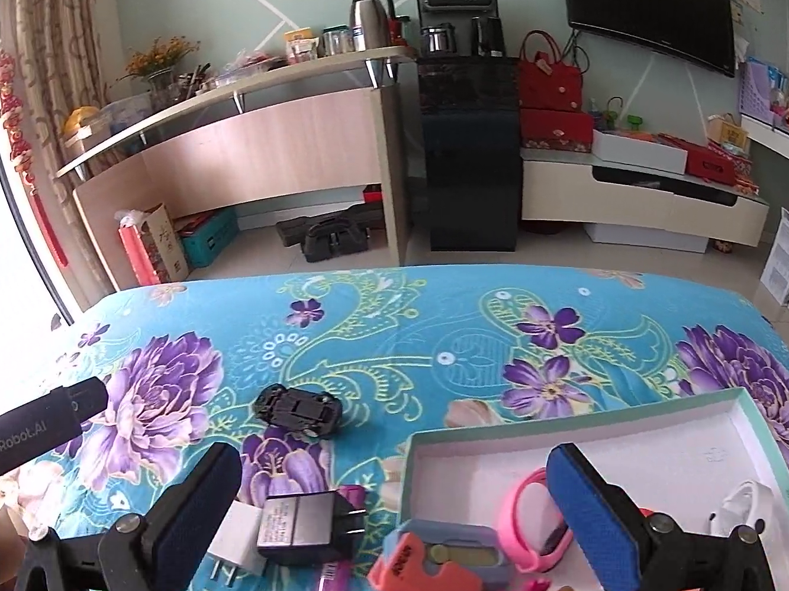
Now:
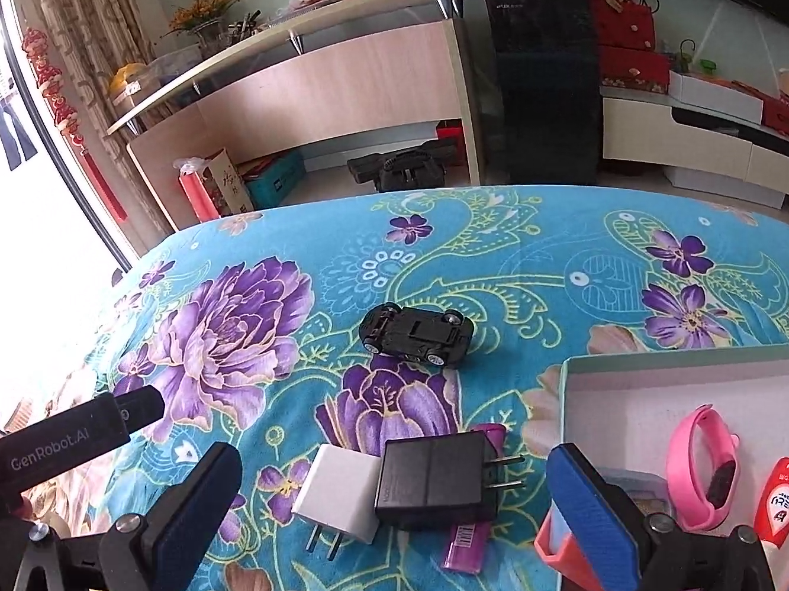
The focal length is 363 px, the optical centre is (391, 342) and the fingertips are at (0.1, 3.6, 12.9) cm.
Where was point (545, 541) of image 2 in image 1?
[376, 576]
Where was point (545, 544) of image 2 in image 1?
[376, 578]
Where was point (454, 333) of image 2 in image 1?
[326, 412]
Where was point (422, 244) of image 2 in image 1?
[314, 327]
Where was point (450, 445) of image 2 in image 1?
[310, 501]
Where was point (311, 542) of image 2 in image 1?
[215, 573]
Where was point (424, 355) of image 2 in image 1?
[302, 429]
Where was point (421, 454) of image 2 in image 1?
[289, 507]
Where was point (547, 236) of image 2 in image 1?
[424, 318]
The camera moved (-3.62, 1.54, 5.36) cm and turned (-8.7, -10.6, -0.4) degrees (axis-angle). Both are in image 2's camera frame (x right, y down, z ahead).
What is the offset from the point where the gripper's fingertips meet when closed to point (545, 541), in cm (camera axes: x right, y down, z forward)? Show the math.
In image 1: (376, 576)
Lens distortion: too large to triangulate
Estimated depth ≈ 11.3 cm
Right of the camera ≈ 5.8 cm
Down from the camera ≈ 7.5 cm
From the fingertips = (right, down, depth) - fingertips = (5.8, 7.5, 11.3) - (0.1, 3.6, 12.9) = (5.7, 3.9, -1.6) cm
Between the fingers? no
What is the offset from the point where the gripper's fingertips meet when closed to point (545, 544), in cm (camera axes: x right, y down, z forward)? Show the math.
In image 1: (376, 578)
Lens distortion: too large to triangulate
Estimated depth ≈ 11.2 cm
Right of the camera ≈ 5.8 cm
Down from the camera ≈ 7.6 cm
From the fingertips = (right, down, depth) - fingertips = (5.8, 7.6, 11.2) - (0.1, 3.6, 12.9) = (5.7, 4.0, -1.7) cm
Between the fingers? no
